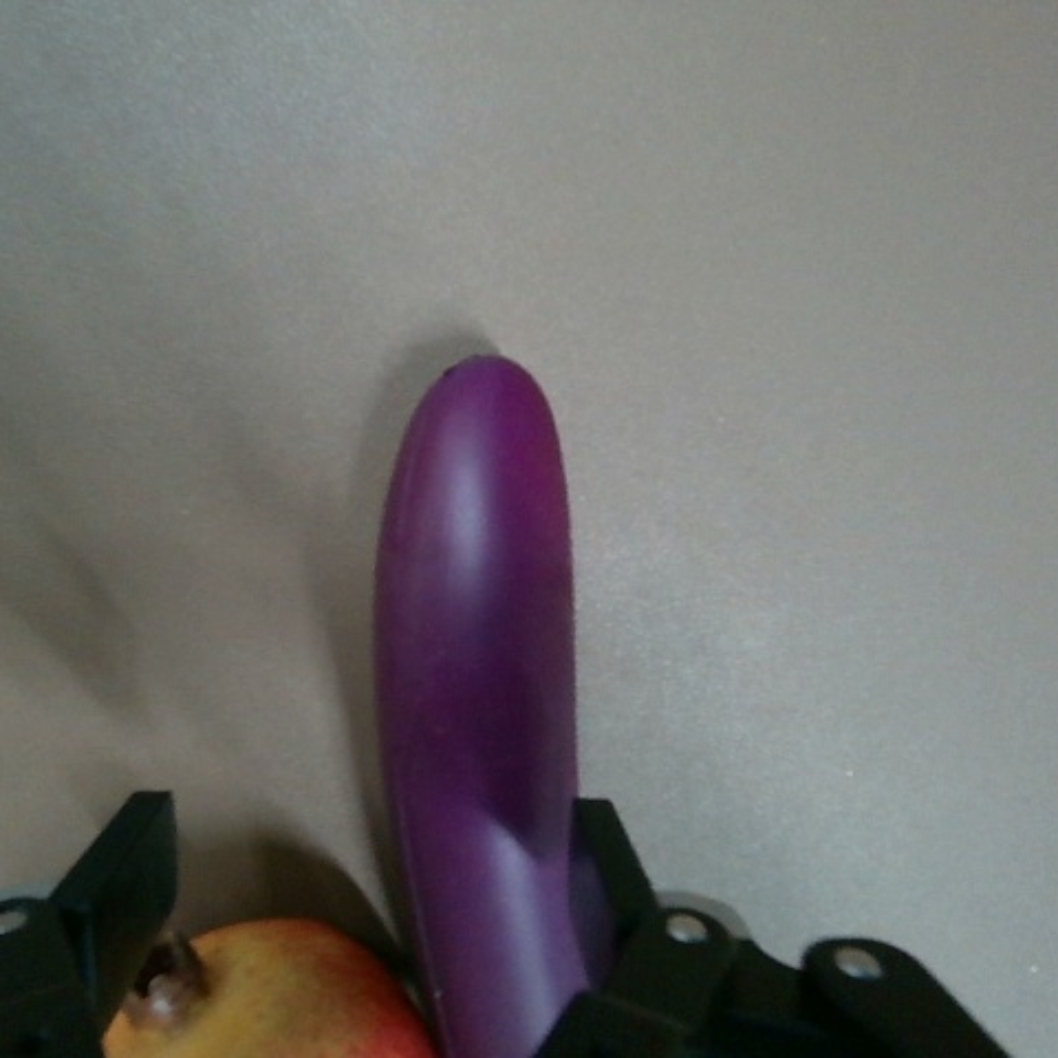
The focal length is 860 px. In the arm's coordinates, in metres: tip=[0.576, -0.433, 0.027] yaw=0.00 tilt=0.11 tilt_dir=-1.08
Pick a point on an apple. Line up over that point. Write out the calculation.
Apple: at (276, 997)
Going straight down, the gripper lands at: (373, 791)
Error right in the image ≈ -0.018 m
Error up in the image ≈ -0.023 m
Image right, in the arm's axes = (cos(yaw), sin(yaw)) = (cos(0.00), sin(0.00)) = (1.000, 0.000)
Image up, in the arm's axes = (-sin(yaw), cos(yaw)) = (0.000, 1.000)
Move = error right × image right + error up × image up = -0.018 × (1.000, 0.000) + (-0.023) × (0.000, 1.000) = (-0.018, -0.023) m
New position = tip + move = (0.576, -0.433) + (-0.018, -0.023) = (0.558, -0.456) m
Distance to move = √((-0.018)² + (-0.023)²) = 0.029 m
Lined up to begin with (within 0.02 m)? 0.029 ≥ 0.02, so no
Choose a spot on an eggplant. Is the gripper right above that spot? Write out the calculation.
Eggplant: at (474, 662)
Going straight down, the gripper lands at: (373, 791)
Error right in the image ≈ 0.019 m
Error up in the image ≈ 0.043 m
Image right, in the arm's axes = (cos(yaw), sin(yaw)) = (cos(0.00), sin(0.00)) = (1.000, 0.000)
Image up, in the arm's axes = (-sin(yaw), cos(yaw)) = (0.000, 1.000)
Move = error right × image right + error up × image up = 0.019 × (1.000, 0.000) + 0.043 × (0.000, 1.000) = (0.019, 0.043) m
New position = tip + move = (0.576, -0.433) + (0.019, 0.043) = (0.595, -0.390) m
Distance to move = √(0.019² + 0.043²) = 0.047 m
Lined up (within 0.02 m)? 0.047 ≥ 0.02, so no
